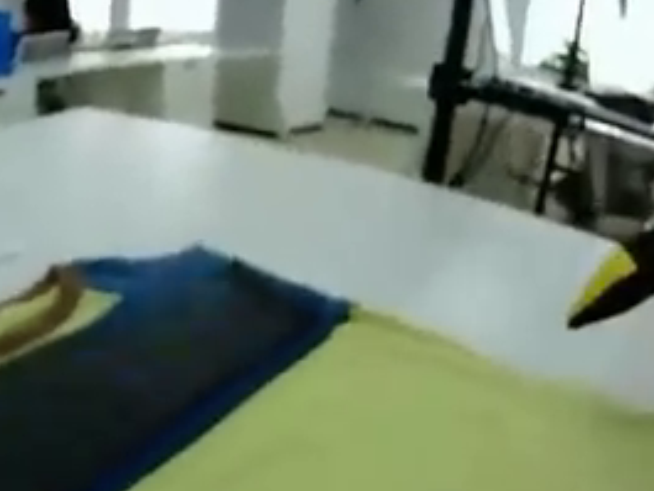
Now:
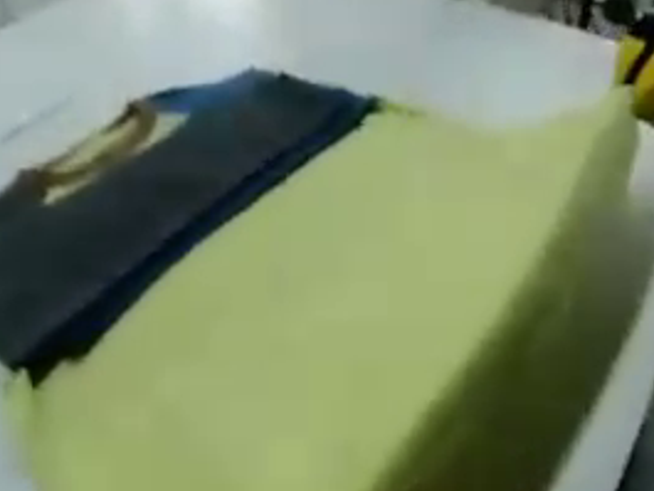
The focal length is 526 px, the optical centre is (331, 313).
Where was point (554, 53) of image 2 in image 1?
[559, 265]
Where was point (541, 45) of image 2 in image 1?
[546, 255]
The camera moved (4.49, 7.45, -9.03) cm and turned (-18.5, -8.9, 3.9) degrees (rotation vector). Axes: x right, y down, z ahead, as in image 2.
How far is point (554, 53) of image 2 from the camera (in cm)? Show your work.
Match in image 1: (559, 265)
Lens distortion: too large to triangulate
Depth by eye: about 48.0 cm
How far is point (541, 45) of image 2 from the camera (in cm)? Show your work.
Match in image 1: (546, 255)
Lens distortion: too large to triangulate
Depth by eye: about 49.1 cm
